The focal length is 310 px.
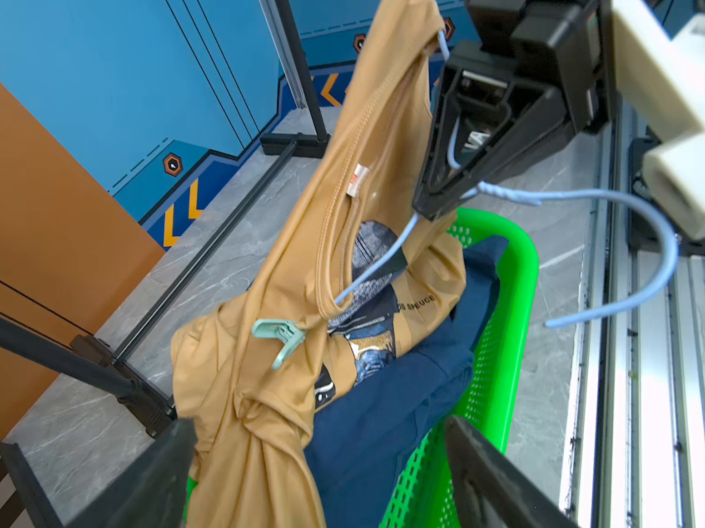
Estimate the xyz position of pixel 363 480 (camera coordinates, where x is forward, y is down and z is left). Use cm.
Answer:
(24.1, 15.8, -0.7)

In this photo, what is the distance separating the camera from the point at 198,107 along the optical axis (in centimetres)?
64.9

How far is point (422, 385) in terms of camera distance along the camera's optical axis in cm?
26.0

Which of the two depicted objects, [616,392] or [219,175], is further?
[219,175]

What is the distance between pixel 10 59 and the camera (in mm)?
381

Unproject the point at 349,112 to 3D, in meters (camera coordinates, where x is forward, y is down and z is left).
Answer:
(0.231, -0.108, 0.003)

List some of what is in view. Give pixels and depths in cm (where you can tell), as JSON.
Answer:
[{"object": "soft shirt", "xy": [273, 464], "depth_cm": 21.8}, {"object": "hanger", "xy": [603, 195]}]

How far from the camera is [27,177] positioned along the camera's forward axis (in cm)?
41.8

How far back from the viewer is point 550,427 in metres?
0.32

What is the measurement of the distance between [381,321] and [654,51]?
21.9 cm

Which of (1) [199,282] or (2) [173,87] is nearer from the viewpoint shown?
(1) [199,282]

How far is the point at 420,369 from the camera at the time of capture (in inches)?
10.55

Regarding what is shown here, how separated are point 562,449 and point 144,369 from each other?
0.55 metres

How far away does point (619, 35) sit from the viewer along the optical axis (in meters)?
0.14

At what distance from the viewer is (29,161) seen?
0.42m

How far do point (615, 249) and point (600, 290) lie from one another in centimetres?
6.0

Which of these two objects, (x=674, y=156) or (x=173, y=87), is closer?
(x=674, y=156)

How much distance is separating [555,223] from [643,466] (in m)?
0.27
